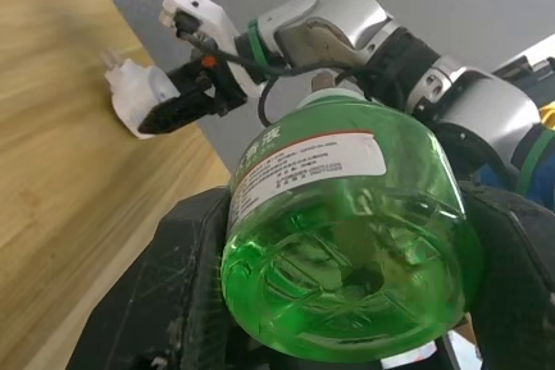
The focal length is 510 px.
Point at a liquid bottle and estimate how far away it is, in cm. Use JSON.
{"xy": [351, 255], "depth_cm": 7.7}
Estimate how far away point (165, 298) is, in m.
0.06
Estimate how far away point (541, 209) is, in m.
0.08
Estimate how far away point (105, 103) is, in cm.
45.7
